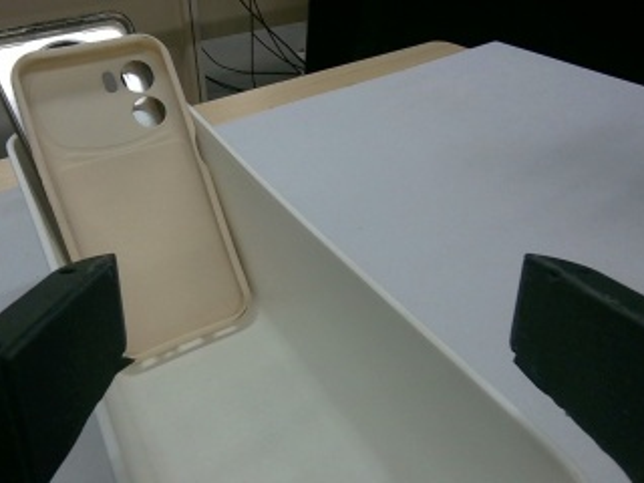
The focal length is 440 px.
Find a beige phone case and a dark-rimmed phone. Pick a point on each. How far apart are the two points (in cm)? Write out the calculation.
Beige phone case: at (131, 192), depth ≈ 24.0 cm
Dark-rimmed phone: at (9, 45), depth ≈ 21.9 cm
Gap in the image plane ≈ 9.1 cm
Depth gap = 24.0 - 21.9 = 2.1 cm
Straight-line distance = √(gap in the image plane² + depth gap²) = √(9.1² + 2.1²) = 9.3 cm
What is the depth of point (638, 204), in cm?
34.8
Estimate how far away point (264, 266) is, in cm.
23.2
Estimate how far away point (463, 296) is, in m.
0.273
